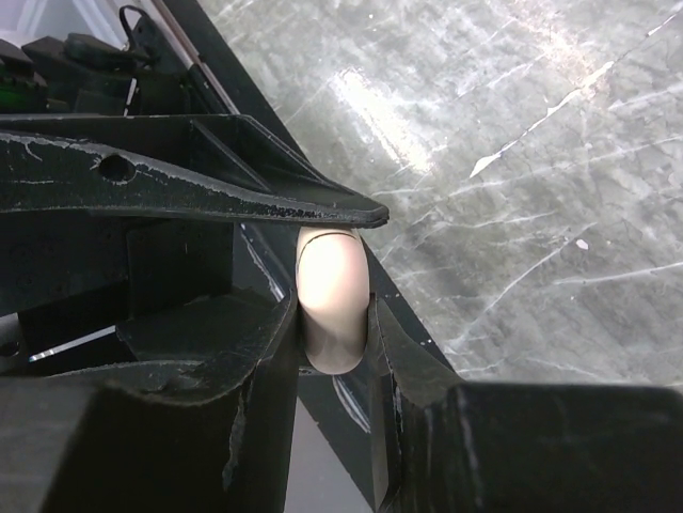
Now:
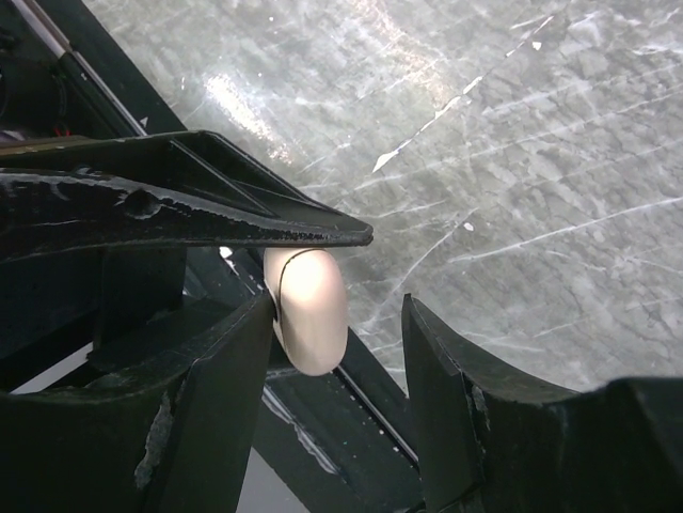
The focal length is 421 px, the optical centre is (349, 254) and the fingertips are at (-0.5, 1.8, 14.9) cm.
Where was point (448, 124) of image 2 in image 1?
[564, 122]
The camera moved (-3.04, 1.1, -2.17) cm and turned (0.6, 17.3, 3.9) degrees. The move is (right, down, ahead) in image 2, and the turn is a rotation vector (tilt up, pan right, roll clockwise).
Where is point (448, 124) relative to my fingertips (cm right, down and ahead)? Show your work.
In image 1: (564, 122)
Lens distortion: small
With the camera's turn undone = (564, 122) rotated by (-0.6, -17.3, -3.9) degrees = (413, 130)
Parallax in x = 413 − 448 = -35 px
Pixels from centre = 413 − 349 = 64 px
Depth = (focal length × move right − pixels from centre × move ahead) ÷ parallax = (421 × (-3.04) − 64 × (-2.17)) ÷ (-35) = (-1279.84 − (-138.88)) ÷ (-35) = -1140.96 ÷ (-35) = 32.6 cm
Right of the camera = (x − centre x) × depth ÷ focal length = (448 − 349) × 32.6 ÷ 421 = 7.7 cm
Down from the camera = (y − centre y) × depth ÷ focal length = (124 − 254) × 32.6 ÷ 421 = -10.1 cm
Offset = (right, down, depth) − fingertips = (7.7, -10.1, 32.6) − (-0.5, 1.8, 14.9) = (8.2, -11.9, 17.7) cm
Between the fingers? no
